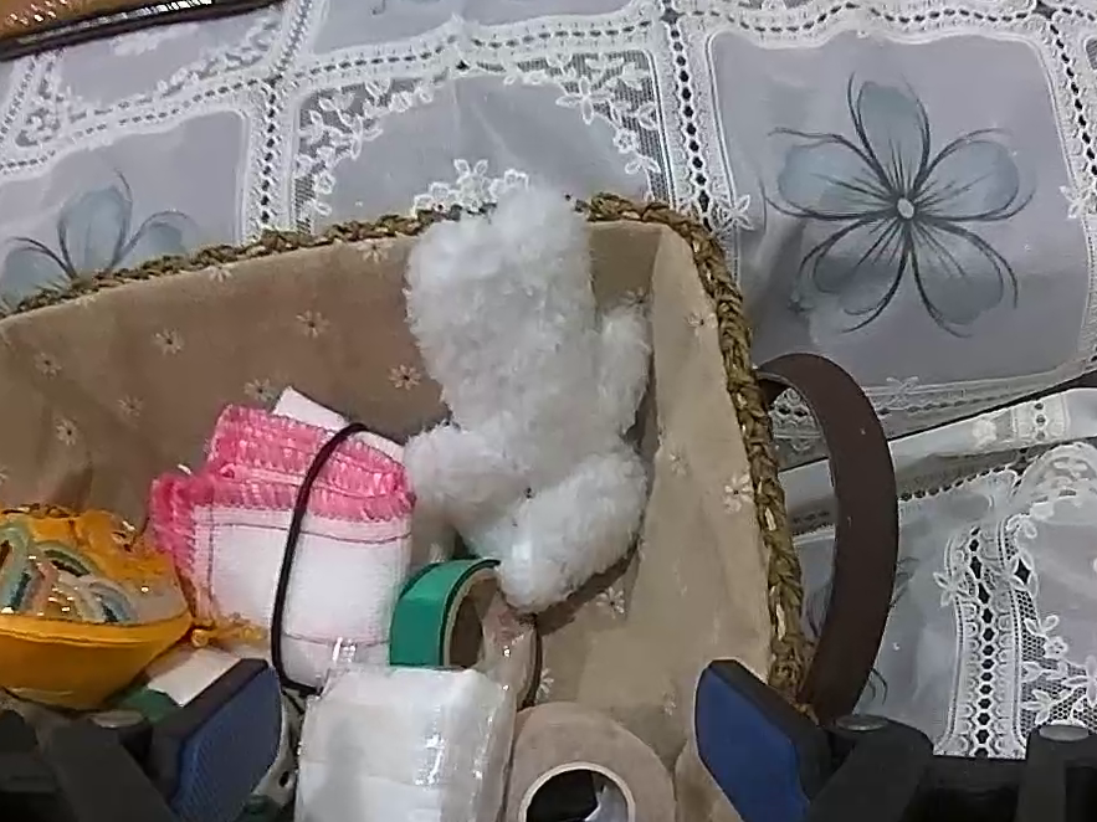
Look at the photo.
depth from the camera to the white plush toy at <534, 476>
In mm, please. It's 241 millimetres away.
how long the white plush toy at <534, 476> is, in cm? 11.0 centimetres or so.
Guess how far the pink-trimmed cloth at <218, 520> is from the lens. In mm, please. Maybe 250 millimetres.
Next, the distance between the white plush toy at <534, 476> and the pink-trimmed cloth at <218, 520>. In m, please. Somewhere around 0.089 metres.
